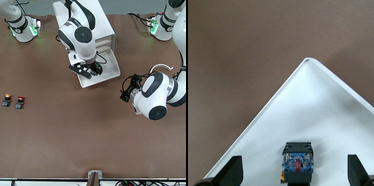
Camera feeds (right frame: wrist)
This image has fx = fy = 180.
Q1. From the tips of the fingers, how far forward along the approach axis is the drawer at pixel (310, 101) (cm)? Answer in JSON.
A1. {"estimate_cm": 6.1}

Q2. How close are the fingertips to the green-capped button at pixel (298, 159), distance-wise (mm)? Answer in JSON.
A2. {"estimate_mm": 43}

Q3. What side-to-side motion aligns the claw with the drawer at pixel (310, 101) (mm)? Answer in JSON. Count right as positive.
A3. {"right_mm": 16}

